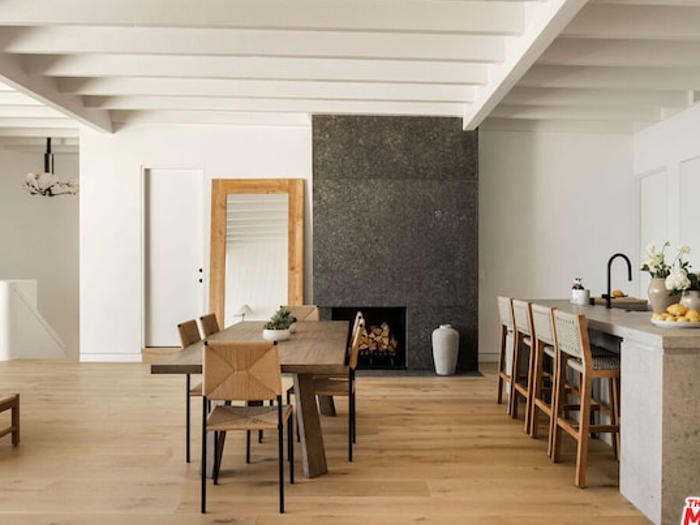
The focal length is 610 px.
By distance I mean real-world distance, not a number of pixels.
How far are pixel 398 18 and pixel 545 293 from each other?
4385mm

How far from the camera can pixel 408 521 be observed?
2.88m

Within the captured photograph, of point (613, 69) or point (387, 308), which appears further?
point (387, 308)

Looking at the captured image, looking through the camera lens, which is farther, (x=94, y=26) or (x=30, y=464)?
(x=94, y=26)

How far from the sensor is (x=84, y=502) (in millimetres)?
3061

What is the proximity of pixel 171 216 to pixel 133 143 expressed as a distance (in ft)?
3.23

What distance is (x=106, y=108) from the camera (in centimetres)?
649

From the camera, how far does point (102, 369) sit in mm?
6740

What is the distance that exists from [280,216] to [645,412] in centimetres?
497

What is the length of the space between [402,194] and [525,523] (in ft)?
14.4

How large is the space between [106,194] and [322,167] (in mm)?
2703

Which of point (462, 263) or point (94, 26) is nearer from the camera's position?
point (94, 26)

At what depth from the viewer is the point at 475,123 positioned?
6456 mm

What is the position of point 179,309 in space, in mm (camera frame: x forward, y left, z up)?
(7370, 2100, -577)

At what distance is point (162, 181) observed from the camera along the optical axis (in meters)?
7.35

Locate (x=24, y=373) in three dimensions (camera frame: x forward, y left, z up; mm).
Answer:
(6515, 3576, -1216)

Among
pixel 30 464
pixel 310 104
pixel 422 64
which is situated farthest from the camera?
pixel 310 104

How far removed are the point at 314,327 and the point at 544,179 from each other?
4.16 m

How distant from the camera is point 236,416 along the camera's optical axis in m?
3.10

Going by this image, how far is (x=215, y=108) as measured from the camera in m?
6.41

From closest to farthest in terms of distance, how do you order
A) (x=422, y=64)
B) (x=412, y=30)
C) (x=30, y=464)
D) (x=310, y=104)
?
(x=30, y=464) < (x=412, y=30) < (x=422, y=64) < (x=310, y=104)

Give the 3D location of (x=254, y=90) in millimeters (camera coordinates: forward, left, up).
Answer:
(5743, 907, 1639)

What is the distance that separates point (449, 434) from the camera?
14.1 feet
